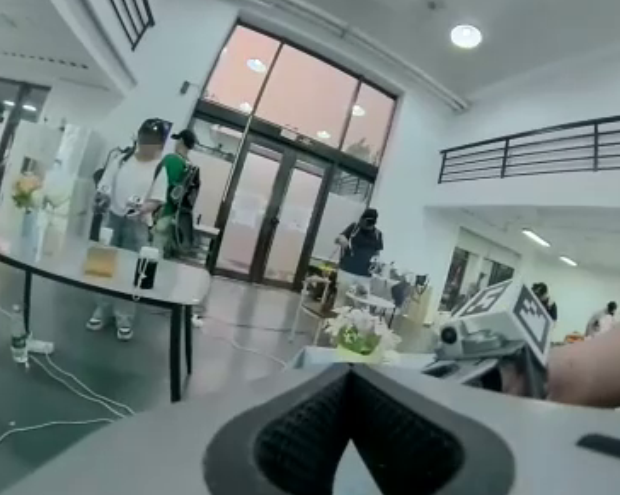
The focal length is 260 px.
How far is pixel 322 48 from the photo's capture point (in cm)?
403.5

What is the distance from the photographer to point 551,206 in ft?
8.483

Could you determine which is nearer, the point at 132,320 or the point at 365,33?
the point at 132,320

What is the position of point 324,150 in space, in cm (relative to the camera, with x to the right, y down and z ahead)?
(23.7, -175.0, 446.4)

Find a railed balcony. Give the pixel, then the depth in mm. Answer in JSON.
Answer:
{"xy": [573, 138], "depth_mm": 2351}

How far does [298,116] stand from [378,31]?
7.244ft

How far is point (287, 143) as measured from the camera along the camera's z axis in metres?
4.302

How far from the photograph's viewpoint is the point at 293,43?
4062 mm

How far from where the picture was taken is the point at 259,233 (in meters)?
4.373

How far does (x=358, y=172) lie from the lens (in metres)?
4.756

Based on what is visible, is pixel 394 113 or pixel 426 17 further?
pixel 394 113

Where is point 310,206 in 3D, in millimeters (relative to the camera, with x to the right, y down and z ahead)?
(8, -730, 4586)

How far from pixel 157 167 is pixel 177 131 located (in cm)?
231.2

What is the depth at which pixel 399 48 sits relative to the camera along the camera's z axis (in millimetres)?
3926

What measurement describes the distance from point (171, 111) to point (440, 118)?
17.013 feet

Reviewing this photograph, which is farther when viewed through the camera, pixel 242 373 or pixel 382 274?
pixel 382 274

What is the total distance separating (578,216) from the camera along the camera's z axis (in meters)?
2.490

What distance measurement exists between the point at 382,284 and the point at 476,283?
10.442ft
